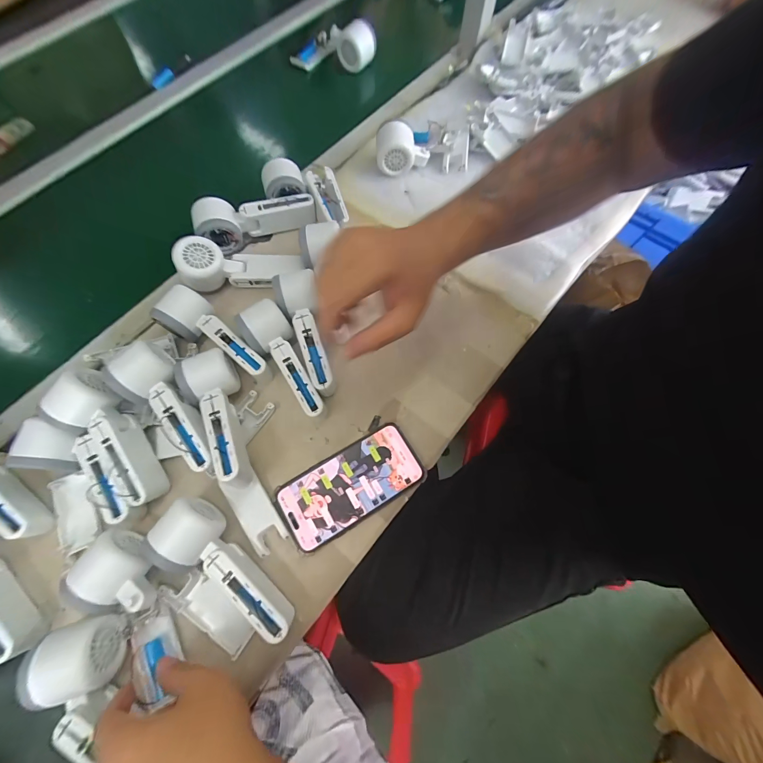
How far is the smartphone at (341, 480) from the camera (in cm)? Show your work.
Opposite edges: (286, 524), (412, 448)
Physical size across the line of sight ≈ 16.6 cm
Size in pixels = √((412 − 286)² + (524 − 448)²) = 147 px
Focal length ≈ 320 px
Distance from the camera = focal length × physical size / size in pixels = 320 × 16.6 / 147 = 36.1 cm
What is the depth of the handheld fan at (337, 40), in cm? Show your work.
Opposite edges: (290, 63), (376, 41)
Physical size across the line of sight ≈ 16.9 cm
Size in pixels = √((376 − 290)² + (63 − 41)²) = 89 px
Distance from the camera = focal length × physical size / size in pixels = 320 × 16.9 / 89 = 60.8 cm
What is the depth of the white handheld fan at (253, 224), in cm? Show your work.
Opposite edges: (191, 223), (316, 219)
Physical size across the line of sight ≈ 18.0 cm
Size in pixels = √((316 − 191)² + (223 − 219)²) = 125 px
Distance from the camera = focal length × physical size / size in pixels = 320 × 18.0 / 125 = 46.1 cm
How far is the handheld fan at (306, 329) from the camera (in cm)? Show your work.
Opposite edges: (300, 269), (324, 396)
Physical size across the line of sight ≈ 16.3 cm
Size in pixels = √((324 − 300)² + (396 − 269)²) = 129 px
Distance from the camera = focal length × physical size / size in pixels = 320 × 16.3 / 129 = 40.4 cm
